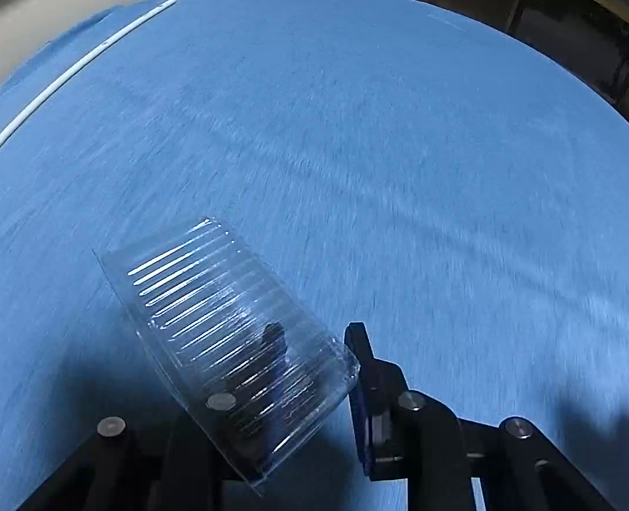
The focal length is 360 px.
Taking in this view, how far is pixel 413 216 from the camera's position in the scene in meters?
0.197

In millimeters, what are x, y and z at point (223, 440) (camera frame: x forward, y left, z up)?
(69, 20, -41)

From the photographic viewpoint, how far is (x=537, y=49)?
187.5 centimetres

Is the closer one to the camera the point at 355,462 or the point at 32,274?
the point at 355,462

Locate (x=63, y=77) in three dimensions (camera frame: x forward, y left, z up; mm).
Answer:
(258, 250, 174)

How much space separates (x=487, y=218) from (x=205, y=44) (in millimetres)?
296

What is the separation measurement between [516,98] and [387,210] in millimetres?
229

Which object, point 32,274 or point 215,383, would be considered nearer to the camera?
point 215,383

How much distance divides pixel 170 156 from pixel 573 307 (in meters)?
0.266

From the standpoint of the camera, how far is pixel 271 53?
0.288 m

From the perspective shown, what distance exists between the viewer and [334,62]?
285 millimetres

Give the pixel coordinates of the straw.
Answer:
(31, 109)

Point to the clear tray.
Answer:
[229, 338]

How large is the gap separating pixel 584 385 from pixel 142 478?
0.206 m

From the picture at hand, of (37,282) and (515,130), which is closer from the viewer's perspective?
(37,282)

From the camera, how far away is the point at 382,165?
0.710ft

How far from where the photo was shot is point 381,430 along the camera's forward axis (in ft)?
0.232

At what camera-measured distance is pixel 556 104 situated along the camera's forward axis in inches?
11.98

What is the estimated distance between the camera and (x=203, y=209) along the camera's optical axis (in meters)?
0.188
